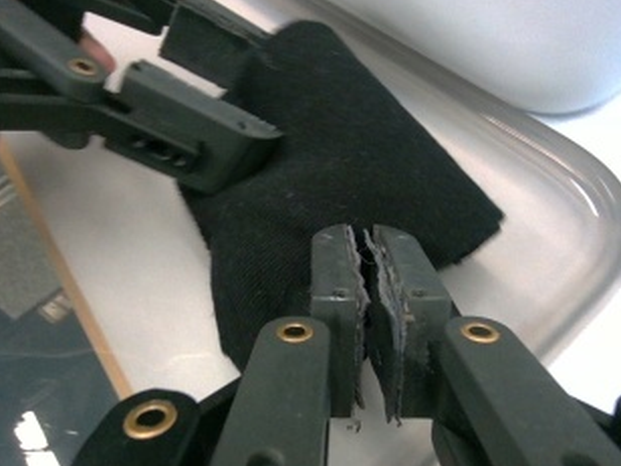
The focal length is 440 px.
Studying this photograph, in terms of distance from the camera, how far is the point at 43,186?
181mm

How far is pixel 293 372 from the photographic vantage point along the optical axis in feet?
0.197

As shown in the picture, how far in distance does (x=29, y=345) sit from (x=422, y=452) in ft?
0.415

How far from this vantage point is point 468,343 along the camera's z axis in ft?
0.215

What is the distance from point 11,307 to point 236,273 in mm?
104

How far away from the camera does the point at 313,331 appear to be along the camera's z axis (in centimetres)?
6.8

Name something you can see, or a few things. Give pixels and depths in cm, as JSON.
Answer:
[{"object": "tray", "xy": [591, 208], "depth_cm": 13.0}]

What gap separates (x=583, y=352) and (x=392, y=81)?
117mm

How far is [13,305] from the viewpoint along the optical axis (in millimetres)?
153

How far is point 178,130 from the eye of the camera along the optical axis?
0.090 meters

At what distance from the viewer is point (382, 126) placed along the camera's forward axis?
11.4cm

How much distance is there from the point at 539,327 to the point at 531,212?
0.038 metres

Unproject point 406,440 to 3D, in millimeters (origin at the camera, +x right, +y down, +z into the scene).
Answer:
(24, 52, 108)

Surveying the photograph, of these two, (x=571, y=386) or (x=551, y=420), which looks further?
(x=571, y=386)

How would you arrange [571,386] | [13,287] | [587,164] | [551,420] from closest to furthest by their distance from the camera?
1. [551,420]
2. [571,386]
3. [587,164]
4. [13,287]

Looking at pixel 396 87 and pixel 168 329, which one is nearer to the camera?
pixel 168 329

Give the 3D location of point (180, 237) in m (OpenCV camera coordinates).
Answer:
(-0.046, 0.001, 0.155)

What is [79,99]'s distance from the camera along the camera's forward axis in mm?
96
